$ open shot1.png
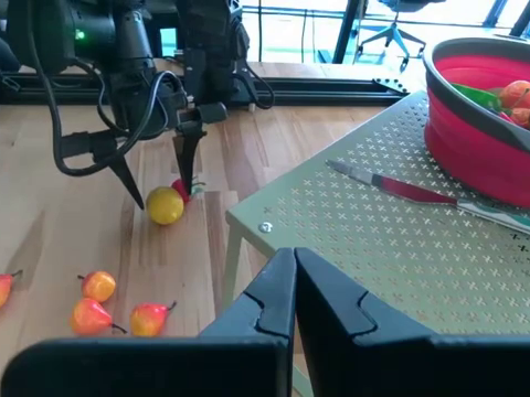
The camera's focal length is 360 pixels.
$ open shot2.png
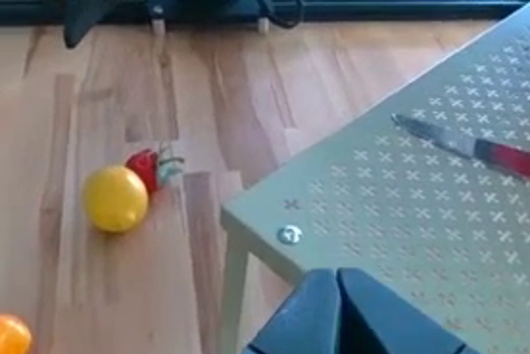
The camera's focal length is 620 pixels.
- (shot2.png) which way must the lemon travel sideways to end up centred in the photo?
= right
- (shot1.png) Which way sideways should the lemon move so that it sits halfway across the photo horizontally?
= right
